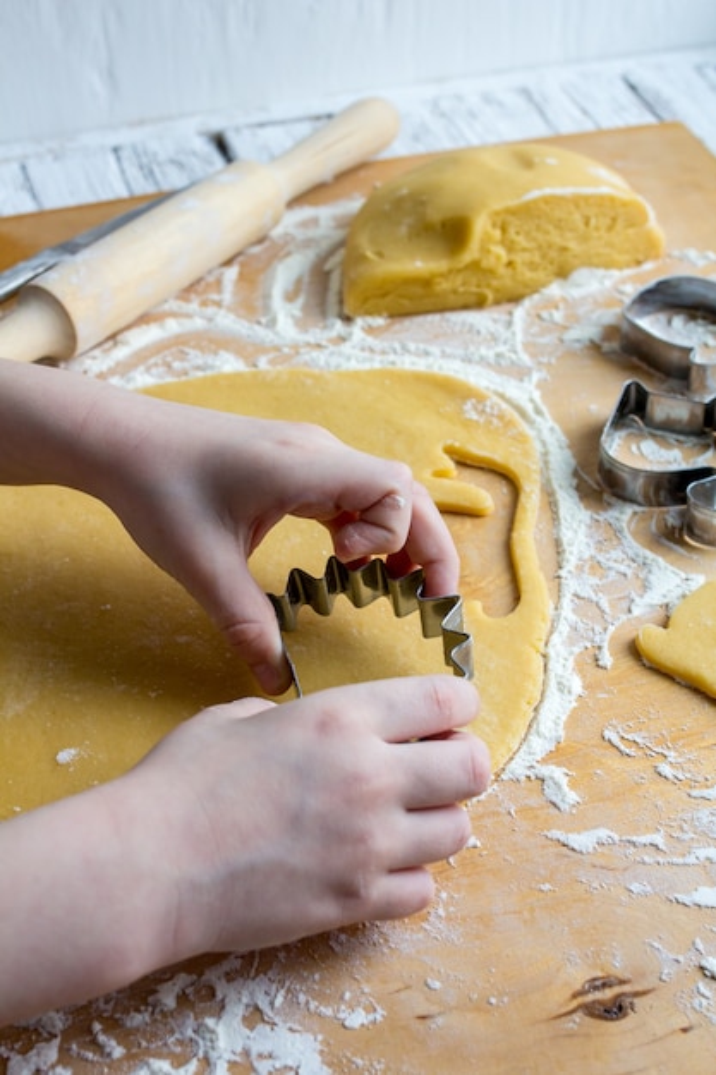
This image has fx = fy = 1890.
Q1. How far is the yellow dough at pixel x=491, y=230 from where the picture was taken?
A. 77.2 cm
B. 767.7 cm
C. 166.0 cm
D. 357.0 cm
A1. A.

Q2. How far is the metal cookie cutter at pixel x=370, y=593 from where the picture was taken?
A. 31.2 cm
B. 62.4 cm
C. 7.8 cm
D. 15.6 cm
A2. B.

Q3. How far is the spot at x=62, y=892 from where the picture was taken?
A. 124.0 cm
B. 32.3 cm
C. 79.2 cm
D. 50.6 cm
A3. D.

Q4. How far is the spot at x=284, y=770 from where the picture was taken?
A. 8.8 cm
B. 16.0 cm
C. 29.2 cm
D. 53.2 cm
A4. D.

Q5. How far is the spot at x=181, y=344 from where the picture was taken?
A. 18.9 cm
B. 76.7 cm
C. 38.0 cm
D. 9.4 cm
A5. B.

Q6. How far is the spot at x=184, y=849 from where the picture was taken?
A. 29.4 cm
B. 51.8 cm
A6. B.

